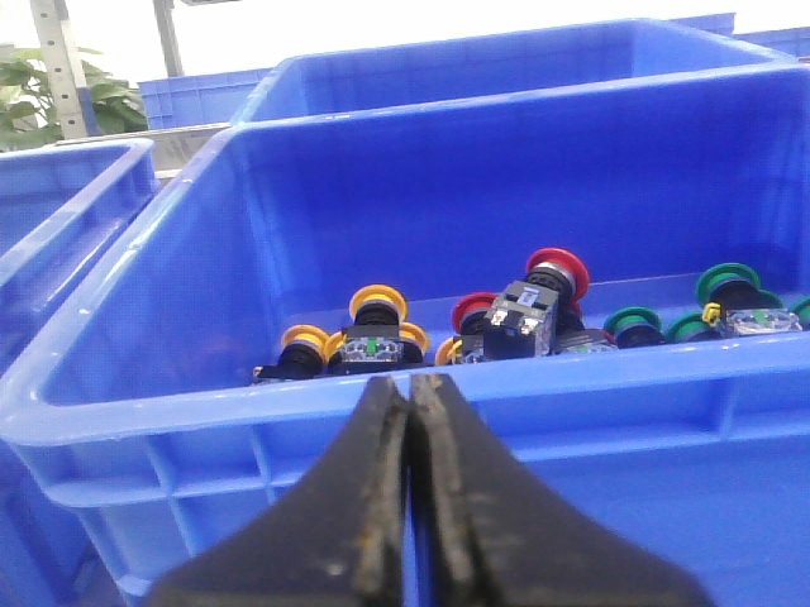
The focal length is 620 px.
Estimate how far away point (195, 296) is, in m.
0.329
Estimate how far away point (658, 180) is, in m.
0.466
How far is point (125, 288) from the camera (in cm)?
25.7
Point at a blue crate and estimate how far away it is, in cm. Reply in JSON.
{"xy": [336, 82], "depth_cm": 74.3}
